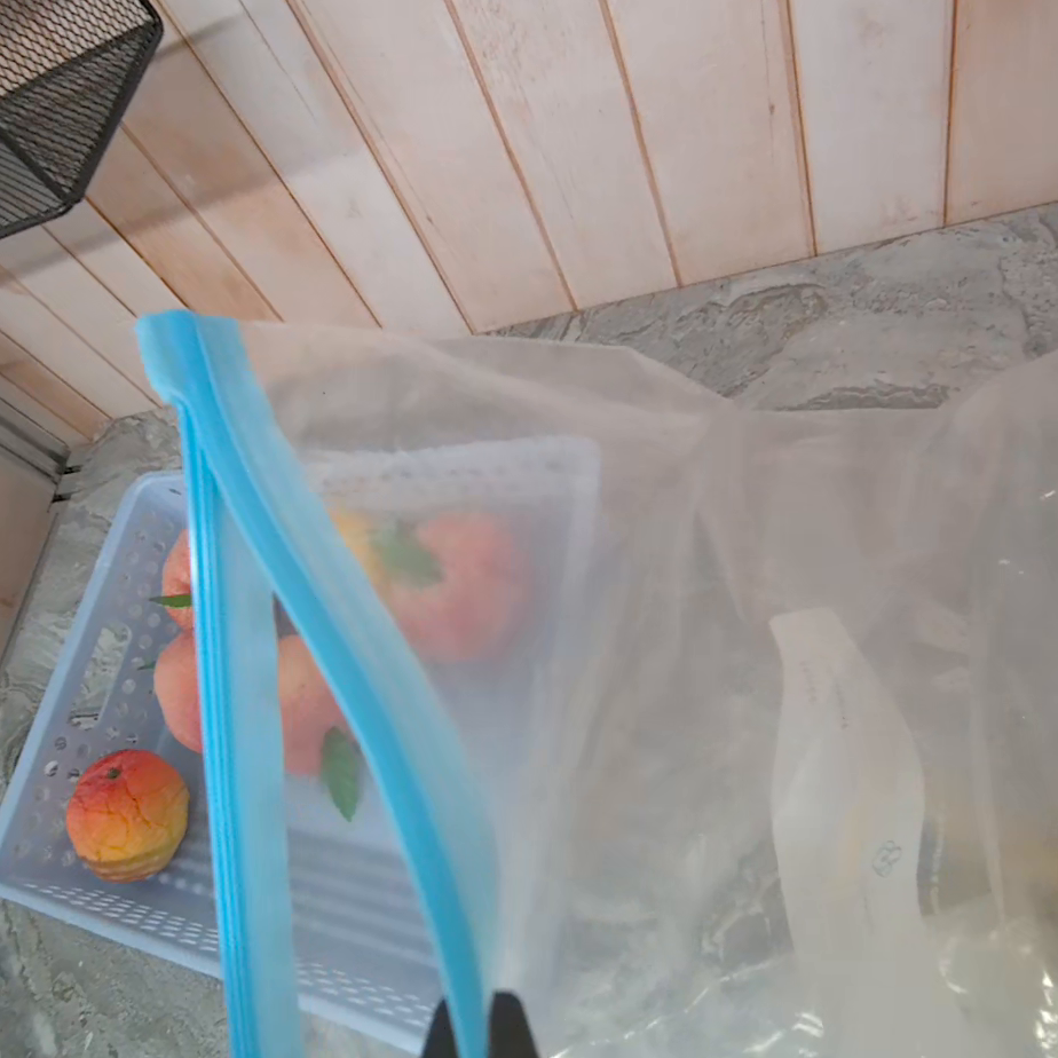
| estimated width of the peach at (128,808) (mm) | 67 |
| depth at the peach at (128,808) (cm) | 45.2 |
